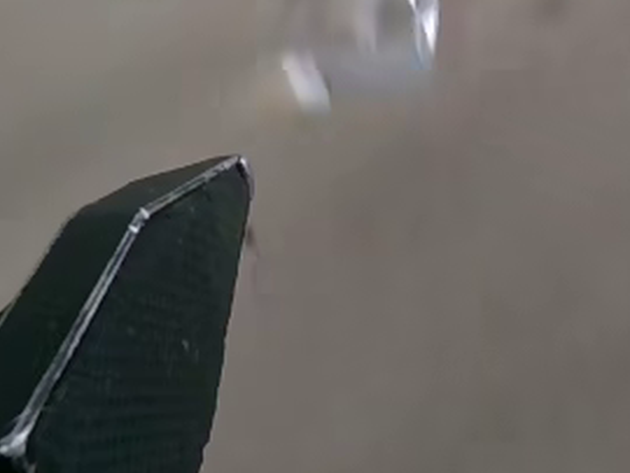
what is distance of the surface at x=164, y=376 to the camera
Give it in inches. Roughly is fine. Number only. 3
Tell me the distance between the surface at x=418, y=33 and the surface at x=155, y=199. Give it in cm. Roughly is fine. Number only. 13
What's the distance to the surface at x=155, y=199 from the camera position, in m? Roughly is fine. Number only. 0.08
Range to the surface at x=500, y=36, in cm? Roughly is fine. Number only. 19
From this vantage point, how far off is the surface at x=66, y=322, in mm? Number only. 71
